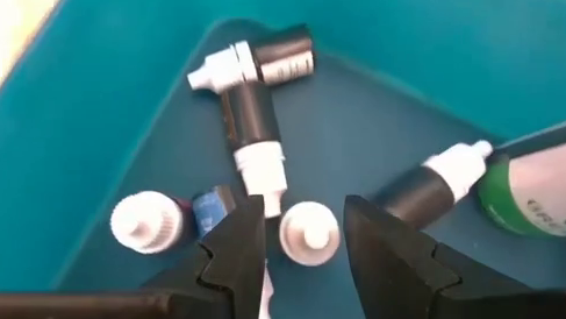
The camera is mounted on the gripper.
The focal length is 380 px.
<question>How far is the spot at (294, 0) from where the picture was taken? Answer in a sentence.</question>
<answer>The depth of the spot at (294, 0) is 14.3 cm.</answer>
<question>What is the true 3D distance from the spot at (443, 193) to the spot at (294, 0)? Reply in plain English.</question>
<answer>Straight-line distance, the spot at (443, 193) to the spot at (294, 0): 8.9 cm.</answer>
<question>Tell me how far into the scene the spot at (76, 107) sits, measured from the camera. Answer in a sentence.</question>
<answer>From the lens, the spot at (76, 107) is about 10.5 cm away.</answer>
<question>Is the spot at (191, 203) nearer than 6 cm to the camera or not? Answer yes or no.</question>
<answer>no</answer>
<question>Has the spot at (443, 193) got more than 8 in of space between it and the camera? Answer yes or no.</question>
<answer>no</answer>
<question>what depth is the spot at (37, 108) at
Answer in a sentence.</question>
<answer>The camera sees the spot at (37, 108) at a depth of 9.3 cm.</answer>
